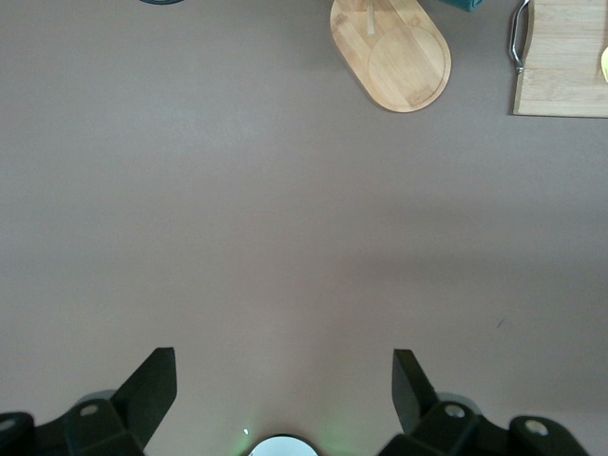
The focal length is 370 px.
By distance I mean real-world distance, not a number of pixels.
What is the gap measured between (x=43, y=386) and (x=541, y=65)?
103.9 cm

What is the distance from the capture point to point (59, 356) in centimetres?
69.3

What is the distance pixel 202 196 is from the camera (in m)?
0.63

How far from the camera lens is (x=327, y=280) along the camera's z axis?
25.52 inches

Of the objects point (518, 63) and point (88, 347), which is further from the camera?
point (88, 347)

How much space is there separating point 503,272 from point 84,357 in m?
0.79

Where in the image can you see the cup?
(465, 5)

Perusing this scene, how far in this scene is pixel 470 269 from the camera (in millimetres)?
636

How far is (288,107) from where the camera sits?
0.60 metres

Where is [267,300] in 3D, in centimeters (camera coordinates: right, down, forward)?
(-7.1, 12.3, 65.9)

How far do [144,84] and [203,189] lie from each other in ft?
0.63

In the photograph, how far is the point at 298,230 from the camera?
0.63 meters

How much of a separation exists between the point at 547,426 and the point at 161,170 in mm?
629

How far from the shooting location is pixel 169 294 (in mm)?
663

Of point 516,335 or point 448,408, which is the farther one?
point 516,335

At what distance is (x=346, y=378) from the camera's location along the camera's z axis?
68.3 centimetres

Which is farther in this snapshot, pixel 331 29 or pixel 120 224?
pixel 120 224

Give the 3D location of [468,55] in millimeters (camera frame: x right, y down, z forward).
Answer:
(254, -277, 572)
